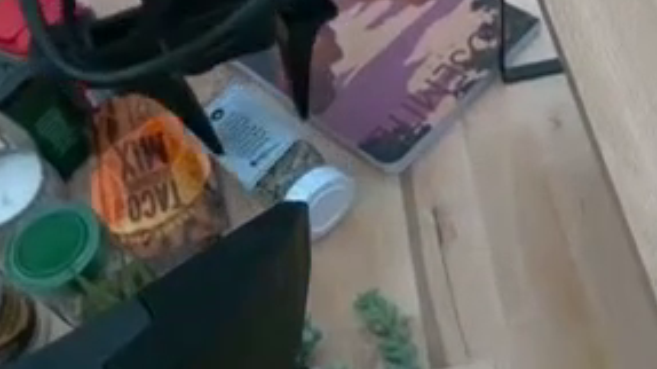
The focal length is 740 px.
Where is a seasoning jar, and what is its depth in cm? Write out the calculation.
Pixel: (280, 168)
Opposite edges: (248, 191), (299, 135)
Size in the image = √((299 − 248)² + (191 − 135)²) = 76 px
Actual size ≈ 4.5 cm
Depth = focal length × actual size ÷ size in the image = 740 × 4.5 ÷ 76 = 43.8 cm
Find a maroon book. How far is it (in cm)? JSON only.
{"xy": [408, 42], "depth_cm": 50.9}
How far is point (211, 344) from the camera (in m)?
0.07
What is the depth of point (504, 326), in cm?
39.3
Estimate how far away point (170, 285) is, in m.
0.08
